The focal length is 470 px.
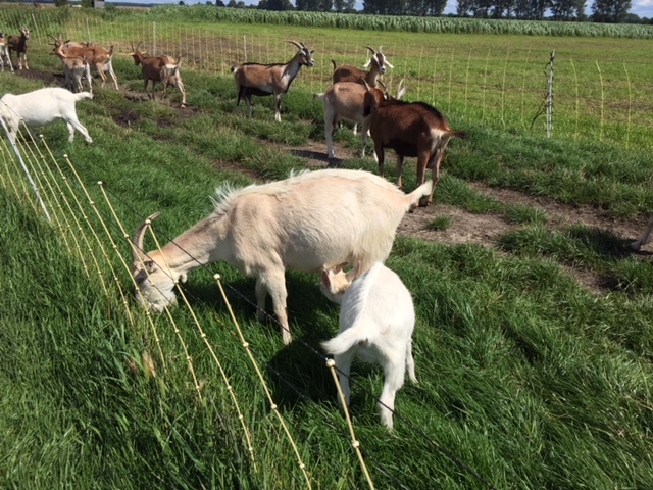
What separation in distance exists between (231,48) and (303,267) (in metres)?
29.0

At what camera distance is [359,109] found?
32.4ft

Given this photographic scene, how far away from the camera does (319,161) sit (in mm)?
9469

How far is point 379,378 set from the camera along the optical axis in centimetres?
316

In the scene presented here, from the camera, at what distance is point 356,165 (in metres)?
8.80

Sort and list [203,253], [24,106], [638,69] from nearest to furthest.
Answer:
[203,253]
[24,106]
[638,69]

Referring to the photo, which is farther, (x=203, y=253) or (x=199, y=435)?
(x=203, y=253)

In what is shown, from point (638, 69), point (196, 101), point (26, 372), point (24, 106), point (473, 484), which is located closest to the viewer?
point (473, 484)

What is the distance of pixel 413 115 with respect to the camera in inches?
291

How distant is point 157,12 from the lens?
4634 cm

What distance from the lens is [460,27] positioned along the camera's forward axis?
5684cm

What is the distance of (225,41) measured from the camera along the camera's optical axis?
107 ft

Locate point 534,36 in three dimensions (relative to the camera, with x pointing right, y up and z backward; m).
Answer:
(24.58, 24.70, -55.94)

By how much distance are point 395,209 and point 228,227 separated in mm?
1402

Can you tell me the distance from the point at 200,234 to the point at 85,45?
2029cm

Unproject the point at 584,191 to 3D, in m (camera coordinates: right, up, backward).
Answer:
(3.83, 0.80, -7.02)

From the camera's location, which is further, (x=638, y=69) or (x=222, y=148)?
(x=638, y=69)

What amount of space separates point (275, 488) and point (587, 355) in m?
2.48

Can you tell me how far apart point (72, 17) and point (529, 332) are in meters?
40.8

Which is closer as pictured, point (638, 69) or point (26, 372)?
point (26, 372)

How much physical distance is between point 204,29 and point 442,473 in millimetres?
41922

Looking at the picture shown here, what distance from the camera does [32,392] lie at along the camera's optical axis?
2916 mm

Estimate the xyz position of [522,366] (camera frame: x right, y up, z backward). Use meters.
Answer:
(1.36, -0.85, -3.28)
